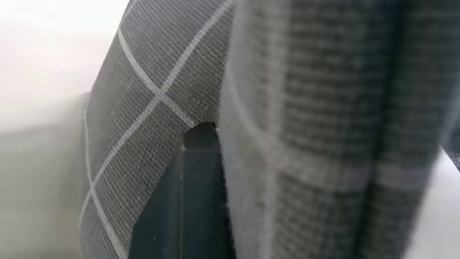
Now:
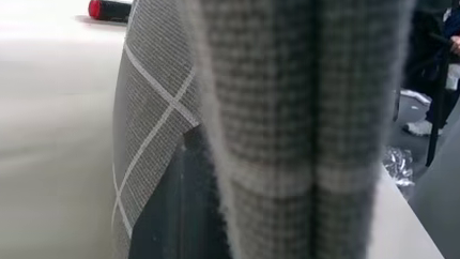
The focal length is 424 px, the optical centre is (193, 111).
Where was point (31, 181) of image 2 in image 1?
hidden
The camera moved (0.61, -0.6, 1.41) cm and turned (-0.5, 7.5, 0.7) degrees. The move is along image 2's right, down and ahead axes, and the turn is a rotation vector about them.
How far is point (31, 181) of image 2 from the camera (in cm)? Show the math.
Match in image 1: hidden, so can't triangulate
Estimated depth ≈ 16.5 cm
